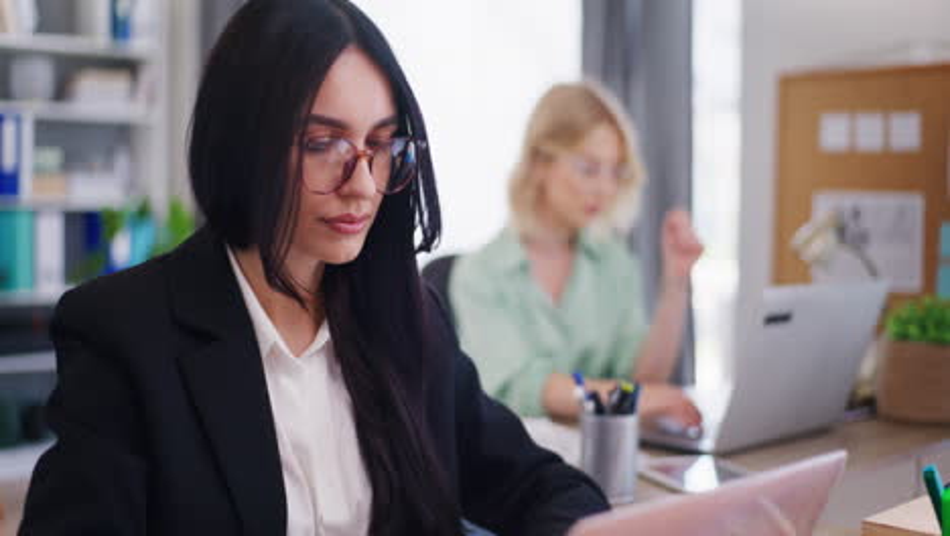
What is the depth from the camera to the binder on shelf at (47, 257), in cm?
395.7
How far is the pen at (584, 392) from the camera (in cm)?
164.2
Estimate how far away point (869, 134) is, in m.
3.008
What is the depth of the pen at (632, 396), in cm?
161.9
